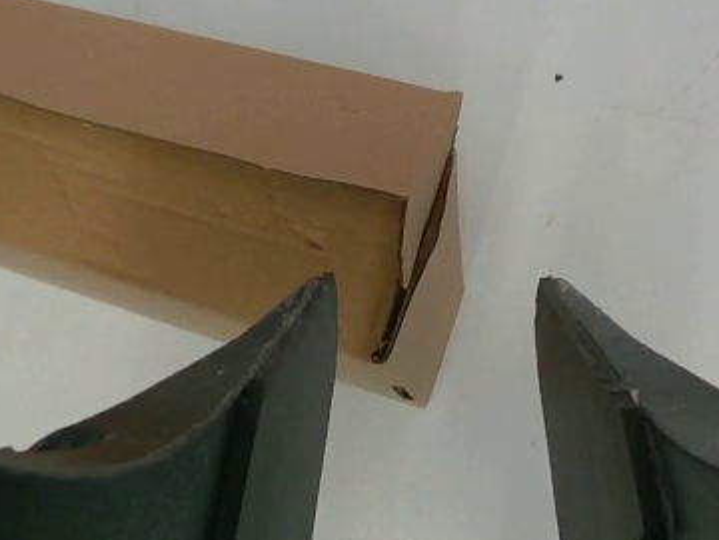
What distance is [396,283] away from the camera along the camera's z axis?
20.1cm

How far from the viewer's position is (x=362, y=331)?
0.204 meters

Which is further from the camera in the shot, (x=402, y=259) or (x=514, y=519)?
(x=514, y=519)

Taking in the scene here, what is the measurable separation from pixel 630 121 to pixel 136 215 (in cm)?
27.0

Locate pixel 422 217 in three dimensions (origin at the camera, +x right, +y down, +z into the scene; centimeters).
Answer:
(1.6, -1.4, 19.9)

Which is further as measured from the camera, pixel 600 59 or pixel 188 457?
pixel 600 59

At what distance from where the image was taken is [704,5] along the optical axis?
1.301ft

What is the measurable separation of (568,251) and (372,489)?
0.145 m

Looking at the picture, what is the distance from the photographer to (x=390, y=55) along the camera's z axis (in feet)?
1.363

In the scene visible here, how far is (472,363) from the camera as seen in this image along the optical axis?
37.2 cm

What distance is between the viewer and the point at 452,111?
0.198 m

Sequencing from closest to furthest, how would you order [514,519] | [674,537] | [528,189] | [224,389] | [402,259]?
[674,537] < [224,389] < [402,259] < [514,519] < [528,189]

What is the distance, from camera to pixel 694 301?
364mm

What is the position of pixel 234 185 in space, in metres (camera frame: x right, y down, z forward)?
(-0.032, -0.022, 0.206)

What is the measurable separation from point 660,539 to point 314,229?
0.467 feet

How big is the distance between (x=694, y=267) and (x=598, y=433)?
0.305 m

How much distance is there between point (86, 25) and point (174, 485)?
7.08 inches

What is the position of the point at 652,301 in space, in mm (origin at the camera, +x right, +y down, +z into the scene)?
(141, 15, 367)

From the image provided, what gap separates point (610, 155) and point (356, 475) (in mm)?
199

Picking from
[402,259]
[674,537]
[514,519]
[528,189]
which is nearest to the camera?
[674,537]

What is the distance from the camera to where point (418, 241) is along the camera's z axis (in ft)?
0.662

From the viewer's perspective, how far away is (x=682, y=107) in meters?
0.386

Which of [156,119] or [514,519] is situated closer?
[156,119]
